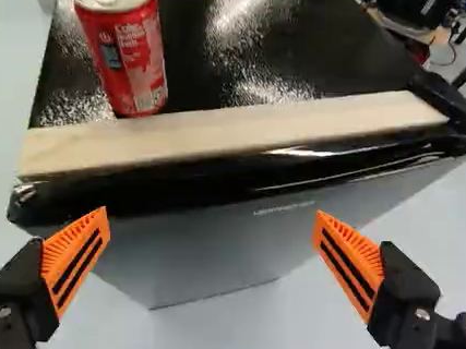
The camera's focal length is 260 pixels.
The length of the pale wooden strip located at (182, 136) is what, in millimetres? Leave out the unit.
430

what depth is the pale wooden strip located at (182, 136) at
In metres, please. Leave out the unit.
0.251

